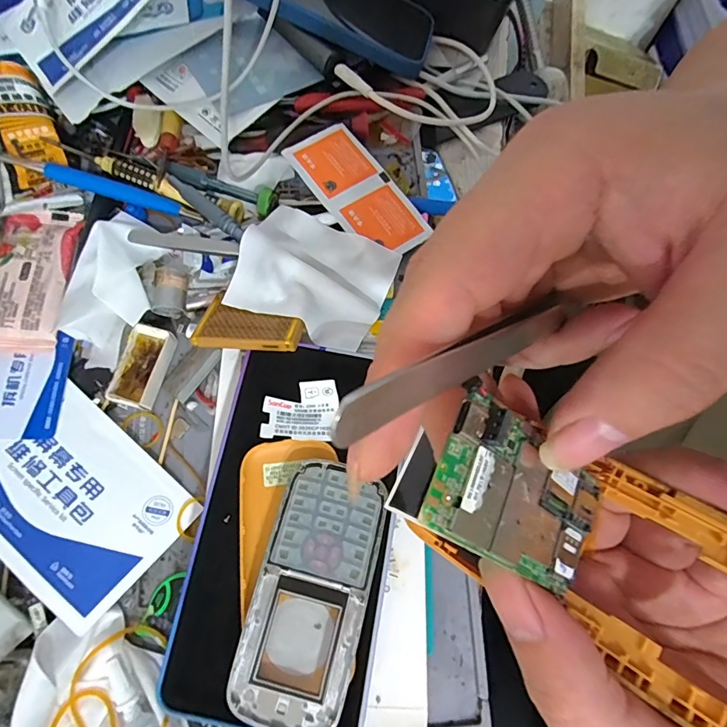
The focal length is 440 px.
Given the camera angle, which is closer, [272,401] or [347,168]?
[272,401]

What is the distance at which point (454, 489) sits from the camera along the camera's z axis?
0.327ft

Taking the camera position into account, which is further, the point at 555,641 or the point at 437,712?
the point at 437,712

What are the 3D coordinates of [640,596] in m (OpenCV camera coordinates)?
(0.091, 0.077, 0.146)

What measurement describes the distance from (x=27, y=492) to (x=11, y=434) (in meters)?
0.03

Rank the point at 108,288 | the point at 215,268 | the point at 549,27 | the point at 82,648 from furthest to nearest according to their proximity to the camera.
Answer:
1. the point at 549,27
2. the point at 215,268
3. the point at 108,288
4. the point at 82,648

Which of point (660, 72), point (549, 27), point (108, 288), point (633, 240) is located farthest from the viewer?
point (660, 72)

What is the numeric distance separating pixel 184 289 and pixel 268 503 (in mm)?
132

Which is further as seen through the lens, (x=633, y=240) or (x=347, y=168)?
(x=347, y=168)

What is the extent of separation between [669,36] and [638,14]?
78 millimetres

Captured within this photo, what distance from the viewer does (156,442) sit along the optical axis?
0.25m

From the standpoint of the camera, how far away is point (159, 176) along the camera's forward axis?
0.923 ft

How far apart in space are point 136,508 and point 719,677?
0.26m

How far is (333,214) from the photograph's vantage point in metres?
0.28

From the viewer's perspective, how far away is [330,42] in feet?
0.99

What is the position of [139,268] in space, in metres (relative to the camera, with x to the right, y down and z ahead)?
(-0.139, -0.059, 0.270)

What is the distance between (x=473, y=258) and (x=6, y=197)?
1.063ft

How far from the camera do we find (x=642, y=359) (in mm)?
98

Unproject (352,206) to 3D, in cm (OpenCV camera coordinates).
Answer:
(-0.8, -9.8, 27.9)

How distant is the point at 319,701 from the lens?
0.20 meters

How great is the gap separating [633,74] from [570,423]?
0.97 m

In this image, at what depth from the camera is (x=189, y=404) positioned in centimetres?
25.9

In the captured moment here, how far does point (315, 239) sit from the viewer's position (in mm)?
275
